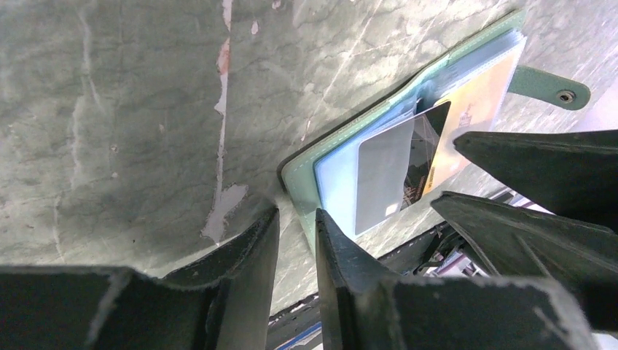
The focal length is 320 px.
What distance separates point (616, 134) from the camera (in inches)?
5.62

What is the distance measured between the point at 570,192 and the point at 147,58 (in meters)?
0.199

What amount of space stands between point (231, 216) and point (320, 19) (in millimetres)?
84

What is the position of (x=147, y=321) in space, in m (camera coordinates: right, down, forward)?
(-0.020, 0.018, 0.038)

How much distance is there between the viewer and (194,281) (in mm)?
67

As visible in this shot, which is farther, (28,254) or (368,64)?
(368,64)

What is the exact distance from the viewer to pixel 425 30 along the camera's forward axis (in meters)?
0.135

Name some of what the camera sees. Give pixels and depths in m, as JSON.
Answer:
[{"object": "black VIP credit card", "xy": [386, 182], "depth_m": 0.174}, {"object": "gold card", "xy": [481, 87], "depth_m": 0.164}]

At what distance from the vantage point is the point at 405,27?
4.96 inches

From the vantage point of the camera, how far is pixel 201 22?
0.265ft

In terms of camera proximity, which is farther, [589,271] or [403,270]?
[403,270]

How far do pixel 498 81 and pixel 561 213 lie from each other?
0.083 metres

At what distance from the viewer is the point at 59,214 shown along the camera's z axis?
3.51 inches

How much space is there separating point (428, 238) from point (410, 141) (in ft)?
0.754

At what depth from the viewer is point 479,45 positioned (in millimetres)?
163

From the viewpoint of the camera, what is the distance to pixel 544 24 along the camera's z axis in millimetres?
199

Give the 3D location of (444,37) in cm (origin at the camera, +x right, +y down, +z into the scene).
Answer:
(6.4, -6.5, 14.6)

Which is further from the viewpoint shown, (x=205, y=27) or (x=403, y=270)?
(x=403, y=270)
